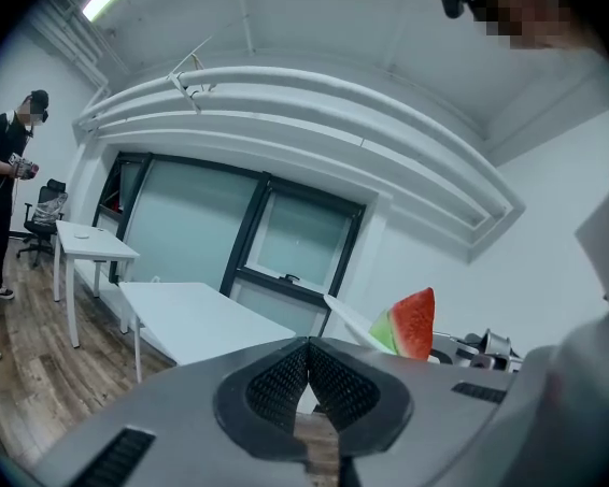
- Where along the depth axis is the spot at (277,159), counting from the camera?
- 1.12 m
- Seen from the camera, which is farther off, the spot at (204,200) or the spot at (369,272)?
- the spot at (204,200)
- Camera-to-spot at (251,134) range?
- 1.16 m
- What's the distance from my viewpoint to the spot at (257,261)?
- 1.37 m
- Work out how far the spot at (258,234) is from the camera's viewpoint.
- 1.39 m
- camera to the spot at (251,191) distance pls
- 1.45 m
